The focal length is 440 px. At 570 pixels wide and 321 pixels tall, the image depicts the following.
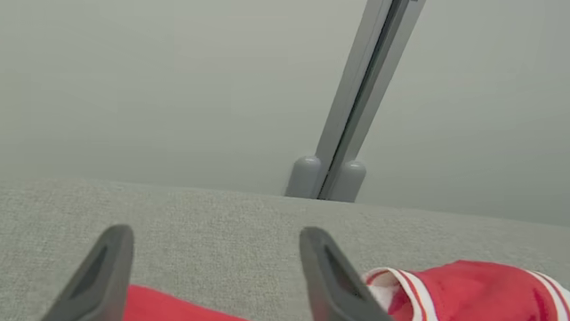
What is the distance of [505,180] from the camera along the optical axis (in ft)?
2.354

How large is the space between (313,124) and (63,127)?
0.348 m

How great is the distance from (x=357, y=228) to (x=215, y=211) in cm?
11.1

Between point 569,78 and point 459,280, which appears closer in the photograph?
point 459,280

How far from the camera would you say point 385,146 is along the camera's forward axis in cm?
66.6

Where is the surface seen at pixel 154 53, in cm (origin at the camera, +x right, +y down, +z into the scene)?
(-16.2, -13.2, 53.9)

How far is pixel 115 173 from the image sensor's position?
62.4 cm

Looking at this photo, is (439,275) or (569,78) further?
(569,78)

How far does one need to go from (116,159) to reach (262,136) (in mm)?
215

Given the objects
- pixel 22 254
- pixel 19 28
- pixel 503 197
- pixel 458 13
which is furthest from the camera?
pixel 503 197

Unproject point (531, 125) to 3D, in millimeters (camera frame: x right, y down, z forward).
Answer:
(345, -47, 663)

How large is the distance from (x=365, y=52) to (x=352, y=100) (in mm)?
66

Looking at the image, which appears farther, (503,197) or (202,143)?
(503,197)

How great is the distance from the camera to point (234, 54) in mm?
552

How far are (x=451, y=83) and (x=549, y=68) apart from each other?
12.5cm

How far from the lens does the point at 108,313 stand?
0.252ft

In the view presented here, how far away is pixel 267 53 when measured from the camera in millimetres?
559

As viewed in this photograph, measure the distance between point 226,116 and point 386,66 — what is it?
0.217 meters

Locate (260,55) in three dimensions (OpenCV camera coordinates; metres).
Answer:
(-0.033, -0.130, 0.558)

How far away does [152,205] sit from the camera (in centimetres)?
31.1

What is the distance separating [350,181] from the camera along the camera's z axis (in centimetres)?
69.2

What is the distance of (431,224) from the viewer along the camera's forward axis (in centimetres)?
37.3

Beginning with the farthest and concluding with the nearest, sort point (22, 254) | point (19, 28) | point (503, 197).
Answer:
point (503, 197) → point (19, 28) → point (22, 254)
